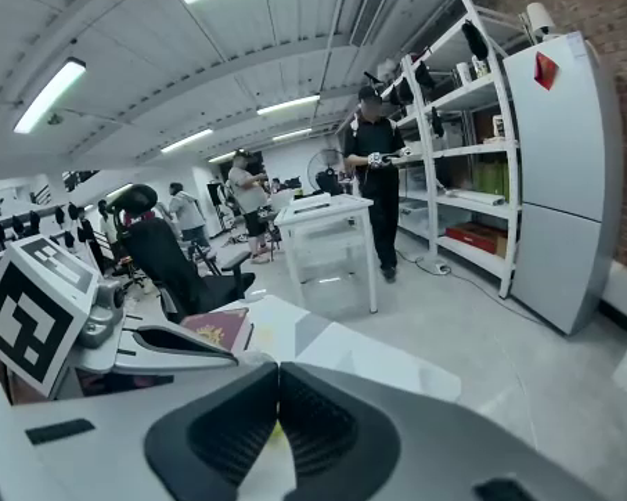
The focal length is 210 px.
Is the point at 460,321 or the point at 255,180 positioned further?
the point at 255,180

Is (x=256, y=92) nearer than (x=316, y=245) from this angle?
No

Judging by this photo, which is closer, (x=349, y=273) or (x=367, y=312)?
(x=367, y=312)

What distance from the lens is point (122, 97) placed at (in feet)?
5.852

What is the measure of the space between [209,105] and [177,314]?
13.011 feet

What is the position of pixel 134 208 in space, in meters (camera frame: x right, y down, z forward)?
(-0.811, -0.210, 0.746)

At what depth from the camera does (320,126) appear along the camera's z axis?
4742 mm

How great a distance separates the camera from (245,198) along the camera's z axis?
275.2 centimetres

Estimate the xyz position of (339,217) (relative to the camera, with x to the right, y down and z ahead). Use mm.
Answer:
(159, -195, 1258)

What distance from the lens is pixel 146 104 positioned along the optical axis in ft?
7.104

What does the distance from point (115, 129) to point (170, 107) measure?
39.25 inches

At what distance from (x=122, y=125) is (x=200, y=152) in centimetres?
226.9

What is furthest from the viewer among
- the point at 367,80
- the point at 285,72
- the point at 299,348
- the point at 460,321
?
the point at 367,80

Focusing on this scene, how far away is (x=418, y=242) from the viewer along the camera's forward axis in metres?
2.497

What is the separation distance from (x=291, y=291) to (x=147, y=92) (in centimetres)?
339.5

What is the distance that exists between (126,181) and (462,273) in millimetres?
6721

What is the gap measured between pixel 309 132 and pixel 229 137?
1.921 m

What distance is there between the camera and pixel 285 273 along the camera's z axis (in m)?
2.503

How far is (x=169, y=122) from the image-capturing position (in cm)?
309.7

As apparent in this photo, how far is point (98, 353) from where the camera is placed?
0.249 feet

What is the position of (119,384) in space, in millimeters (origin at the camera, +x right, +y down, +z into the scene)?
(-122, 87, 84)

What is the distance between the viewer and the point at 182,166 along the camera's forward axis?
4.264 metres

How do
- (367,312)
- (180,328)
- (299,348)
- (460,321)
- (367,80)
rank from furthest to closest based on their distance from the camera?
(367,80)
(367,312)
(460,321)
(299,348)
(180,328)
